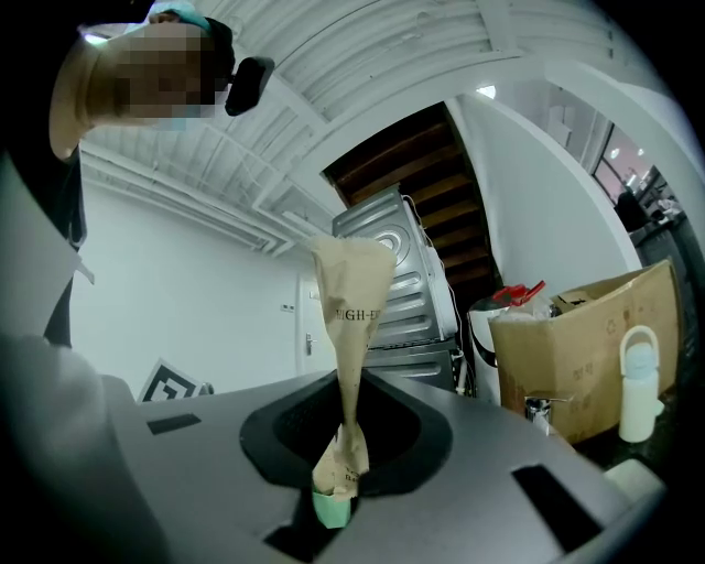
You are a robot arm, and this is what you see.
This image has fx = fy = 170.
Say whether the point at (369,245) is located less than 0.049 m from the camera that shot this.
no
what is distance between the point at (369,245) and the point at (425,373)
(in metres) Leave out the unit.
0.626
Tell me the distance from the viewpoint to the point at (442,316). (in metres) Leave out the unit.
0.591
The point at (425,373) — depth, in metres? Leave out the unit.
0.542
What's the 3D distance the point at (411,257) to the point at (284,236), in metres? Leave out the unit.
1.712
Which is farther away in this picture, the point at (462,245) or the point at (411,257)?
point at (462,245)
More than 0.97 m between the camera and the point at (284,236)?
yes
